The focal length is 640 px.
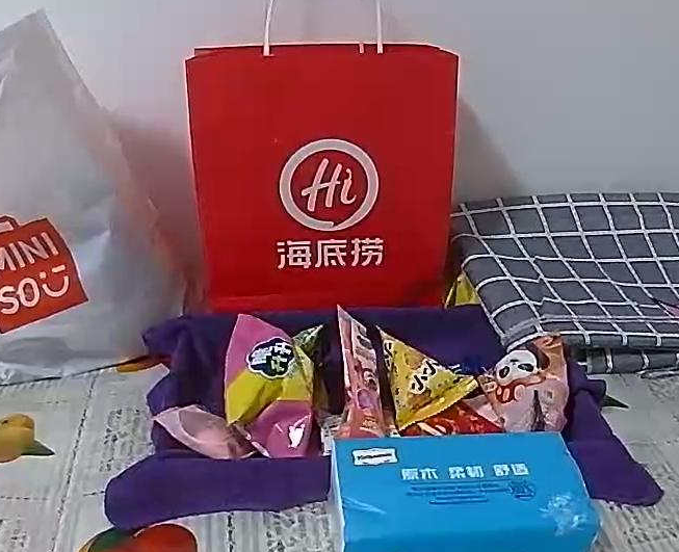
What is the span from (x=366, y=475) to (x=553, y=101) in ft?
1.696

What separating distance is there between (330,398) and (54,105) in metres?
0.316

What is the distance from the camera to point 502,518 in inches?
12.95

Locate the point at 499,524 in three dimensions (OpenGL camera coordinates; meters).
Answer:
(0.090, -0.135, -0.327)

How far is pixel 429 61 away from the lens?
0.522 m

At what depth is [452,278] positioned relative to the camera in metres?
0.647

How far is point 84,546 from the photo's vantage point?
369 millimetres

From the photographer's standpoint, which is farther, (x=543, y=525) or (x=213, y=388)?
(x=213, y=388)

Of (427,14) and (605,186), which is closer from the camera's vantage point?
(427,14)

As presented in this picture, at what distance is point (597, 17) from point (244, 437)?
1.957 ft

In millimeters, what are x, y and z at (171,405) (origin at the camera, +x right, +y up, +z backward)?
(-127, -95, -461)

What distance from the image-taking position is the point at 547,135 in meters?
0.705

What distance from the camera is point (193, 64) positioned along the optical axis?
492 millimetres

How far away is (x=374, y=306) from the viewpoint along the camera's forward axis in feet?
1.991

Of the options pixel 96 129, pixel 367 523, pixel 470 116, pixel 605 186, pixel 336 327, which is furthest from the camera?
pixel 605 186

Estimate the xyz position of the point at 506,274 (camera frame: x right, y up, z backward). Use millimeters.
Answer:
(161, 5, -605)

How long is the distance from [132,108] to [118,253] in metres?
0.188

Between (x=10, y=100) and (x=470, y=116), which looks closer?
(x=10, y=100)

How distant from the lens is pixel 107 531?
381 millimetres

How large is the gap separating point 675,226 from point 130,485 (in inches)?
25.86

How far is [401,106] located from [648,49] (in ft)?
1.229

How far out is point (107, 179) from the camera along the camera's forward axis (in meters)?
0.494

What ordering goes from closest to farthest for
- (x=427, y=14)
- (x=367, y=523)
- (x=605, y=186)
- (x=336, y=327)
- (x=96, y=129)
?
(x=367, y=523) → (x=96, y=129) → (x=336, y=327) → (x=427, y=14) → (x=605, y=186)
